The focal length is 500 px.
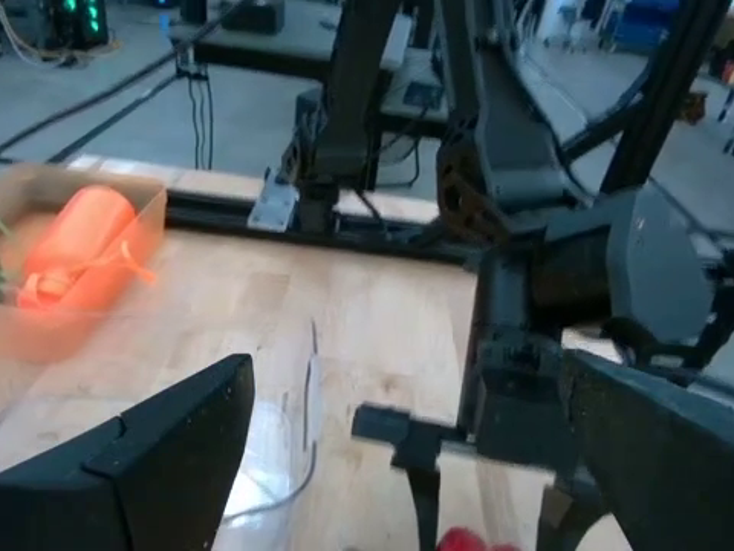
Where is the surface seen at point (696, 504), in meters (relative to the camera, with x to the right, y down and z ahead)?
(0.046, 0.032, 0.069)

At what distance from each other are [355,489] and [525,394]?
0.626ft

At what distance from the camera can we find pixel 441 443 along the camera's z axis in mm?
281

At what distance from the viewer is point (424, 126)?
38.03 inches

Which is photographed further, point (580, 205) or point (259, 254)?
point (259, 254)

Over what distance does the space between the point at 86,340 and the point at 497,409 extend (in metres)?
0.388

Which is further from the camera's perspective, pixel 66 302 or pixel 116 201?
pixel 116 201

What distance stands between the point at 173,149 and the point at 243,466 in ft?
9.172

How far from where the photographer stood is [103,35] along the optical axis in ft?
13.934

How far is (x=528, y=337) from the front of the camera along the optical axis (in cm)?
25.9

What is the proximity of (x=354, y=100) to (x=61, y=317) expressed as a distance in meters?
0.348

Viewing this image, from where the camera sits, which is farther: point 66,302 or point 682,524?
point 66,302

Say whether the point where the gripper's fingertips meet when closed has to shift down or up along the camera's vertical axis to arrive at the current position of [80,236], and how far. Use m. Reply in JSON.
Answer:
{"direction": "up", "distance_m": 0.058}

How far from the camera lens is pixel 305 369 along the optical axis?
1.511 feet

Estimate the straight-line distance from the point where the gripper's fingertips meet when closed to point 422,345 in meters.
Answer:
0.408

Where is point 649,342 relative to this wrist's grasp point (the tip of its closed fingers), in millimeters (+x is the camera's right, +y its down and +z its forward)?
(115, 9, 107)

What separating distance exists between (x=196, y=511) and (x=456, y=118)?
28.5 centimetres

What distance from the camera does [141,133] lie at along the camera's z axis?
9.628ft

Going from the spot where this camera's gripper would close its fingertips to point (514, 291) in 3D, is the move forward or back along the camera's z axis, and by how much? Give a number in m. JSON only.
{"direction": "forward", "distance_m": 0.163}

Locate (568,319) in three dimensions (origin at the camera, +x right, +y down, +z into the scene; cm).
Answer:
(10.5, 2.3, 25.9)

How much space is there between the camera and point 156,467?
0.066 m

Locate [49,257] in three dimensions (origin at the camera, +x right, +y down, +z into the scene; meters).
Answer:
(-0.290, -0.016, 0.444)

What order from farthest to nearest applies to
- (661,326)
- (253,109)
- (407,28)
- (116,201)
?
(253,109)
(407,28)
(116,201)
(661,326)

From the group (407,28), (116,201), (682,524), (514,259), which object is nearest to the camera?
(682,524)

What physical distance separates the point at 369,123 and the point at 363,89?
44 mm

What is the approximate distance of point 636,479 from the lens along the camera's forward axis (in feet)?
0.269

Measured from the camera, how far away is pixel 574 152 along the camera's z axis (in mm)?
555
